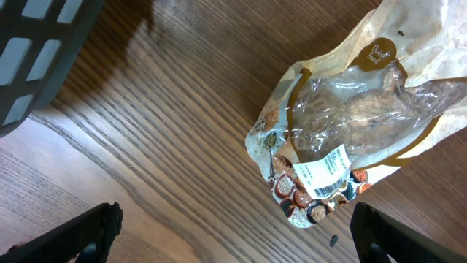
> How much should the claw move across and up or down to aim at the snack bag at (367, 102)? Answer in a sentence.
You'd go 8.7 cm to the right and 2.2 cm up.
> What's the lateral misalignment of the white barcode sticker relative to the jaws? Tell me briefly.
For the white barcode sticker: 6.6 cm to the right.
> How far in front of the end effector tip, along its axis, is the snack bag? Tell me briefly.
About 7.6 cm.
